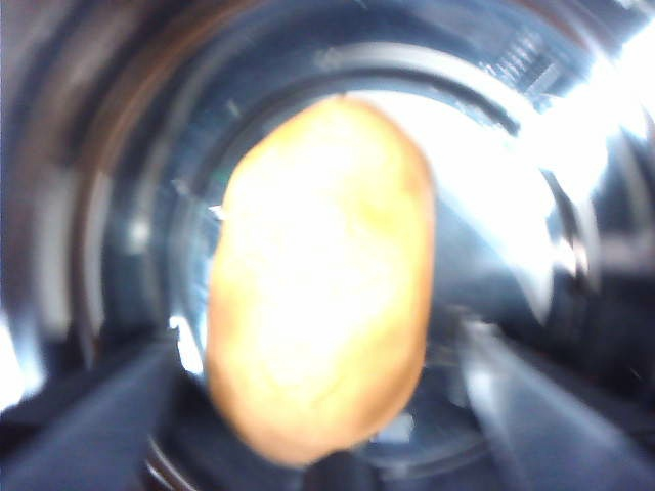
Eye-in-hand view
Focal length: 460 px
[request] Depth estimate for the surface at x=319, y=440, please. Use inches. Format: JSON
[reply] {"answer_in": 3.7}
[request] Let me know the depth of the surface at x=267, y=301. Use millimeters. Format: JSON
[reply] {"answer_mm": 96}
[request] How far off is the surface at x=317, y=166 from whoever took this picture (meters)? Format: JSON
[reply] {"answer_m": 0.106}
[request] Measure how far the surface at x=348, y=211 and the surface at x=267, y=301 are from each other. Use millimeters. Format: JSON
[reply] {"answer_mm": 26}
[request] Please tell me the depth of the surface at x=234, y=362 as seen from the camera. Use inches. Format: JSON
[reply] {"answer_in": 3.8}
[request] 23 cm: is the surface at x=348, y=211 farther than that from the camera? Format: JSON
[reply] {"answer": false}
